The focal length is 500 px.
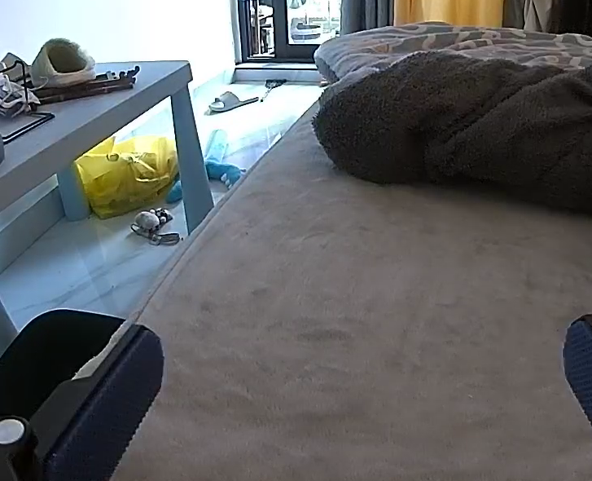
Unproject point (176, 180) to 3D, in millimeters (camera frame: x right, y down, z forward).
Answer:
(-373, -178, 1515)

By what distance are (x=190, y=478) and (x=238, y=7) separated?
2.568m

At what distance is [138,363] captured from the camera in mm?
103

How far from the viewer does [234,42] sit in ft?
8.231

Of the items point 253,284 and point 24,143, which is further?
point 24,143

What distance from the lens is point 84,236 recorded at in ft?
4.431

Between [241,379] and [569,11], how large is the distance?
6.188 ft

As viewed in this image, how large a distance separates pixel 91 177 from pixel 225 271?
3.739 ft

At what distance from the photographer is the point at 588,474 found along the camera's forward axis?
229 millimetres

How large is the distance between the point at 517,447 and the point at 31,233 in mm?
1400

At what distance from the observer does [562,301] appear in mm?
366

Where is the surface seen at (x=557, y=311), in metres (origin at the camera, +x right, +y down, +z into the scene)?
(0.204, 0.061, 0.356)

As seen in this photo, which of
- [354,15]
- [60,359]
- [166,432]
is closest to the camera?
[166,432]

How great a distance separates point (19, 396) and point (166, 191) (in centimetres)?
97.0

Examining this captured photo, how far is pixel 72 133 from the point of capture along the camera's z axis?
0.748m

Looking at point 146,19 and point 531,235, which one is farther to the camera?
point 146,19

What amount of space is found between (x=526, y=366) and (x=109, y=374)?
29.6 centimetres

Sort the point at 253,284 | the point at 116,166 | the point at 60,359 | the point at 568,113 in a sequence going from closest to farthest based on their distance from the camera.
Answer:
the point at 253,284, the point at 568,113, the point at 60,359, the point at 116,166

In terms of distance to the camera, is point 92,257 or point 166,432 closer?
point 166,432

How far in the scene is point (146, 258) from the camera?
124.3cm

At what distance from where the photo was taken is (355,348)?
339mm

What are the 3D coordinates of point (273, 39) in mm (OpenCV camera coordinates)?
(-142, -1072, 2546)

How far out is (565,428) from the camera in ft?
0.850
